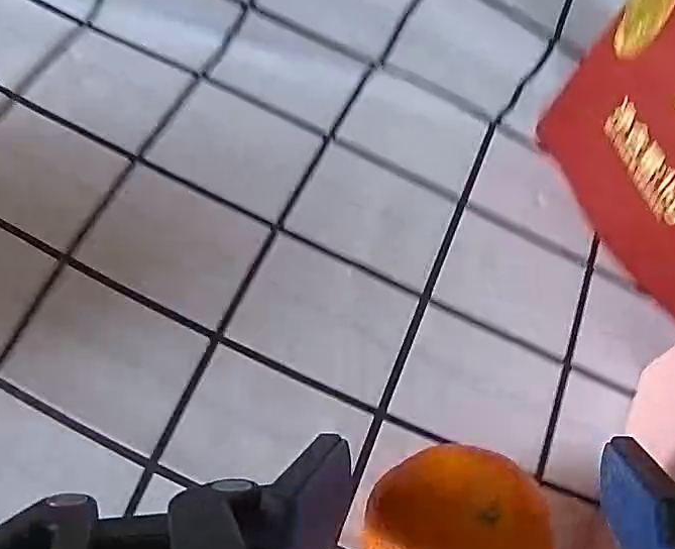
Question: Is the camera closer to pixel (51, 533) than to pixel (302, 320)?
Answer: Yep.

Question: I'd like the distance from the camera to pixel (125, 366). Reply in plain English.
Answer: 7.3 inches or so.

Question: Give the 3D distance separating pixel (141, 21) and pixel (125, 366). Reply in plain English.
Answer: Approximately 4.6 inches.

Question: Could you estimate how far pixel (187, 314) is from the camera? Reply in plain English.
Answer: 7.8 inches.

Question: Looking at this photo, would you say pixel (659, 497) is nearer to the camera than pixel (141, 21)?
Answer: Yep.

Question: How far away from the viewer does pixel (40, 96) sit? Reply in plain English.
Answer: Pixel (40, 96) sits about 8.6 inches away.

